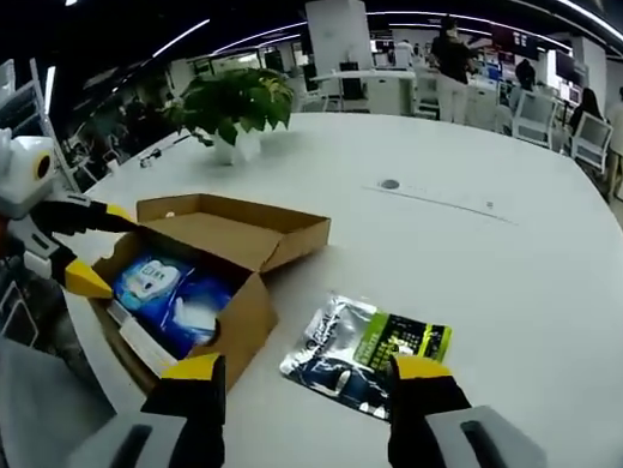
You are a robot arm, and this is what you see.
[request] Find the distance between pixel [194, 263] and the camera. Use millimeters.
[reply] 311 mm
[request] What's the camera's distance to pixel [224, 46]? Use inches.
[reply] 185.4 in
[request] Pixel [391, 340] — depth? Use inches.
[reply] 9.8 in
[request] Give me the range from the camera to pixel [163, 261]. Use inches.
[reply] 13.7 in
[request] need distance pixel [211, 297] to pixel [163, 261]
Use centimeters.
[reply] 14.8 cm
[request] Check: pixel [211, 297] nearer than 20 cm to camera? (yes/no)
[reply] no
